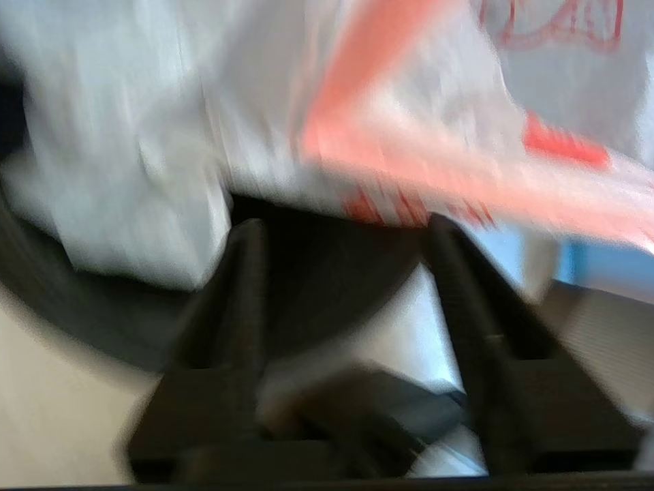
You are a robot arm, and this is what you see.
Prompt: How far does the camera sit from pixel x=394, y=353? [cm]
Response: about 77.0 centimeters

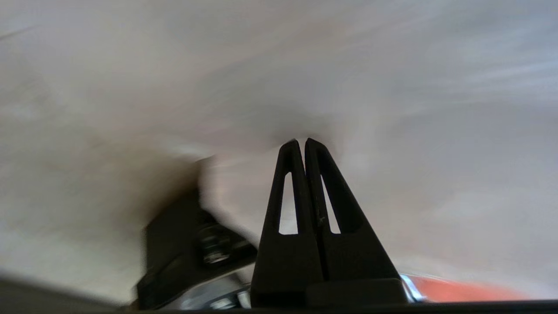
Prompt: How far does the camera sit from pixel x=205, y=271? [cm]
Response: about 38.3 centimeters

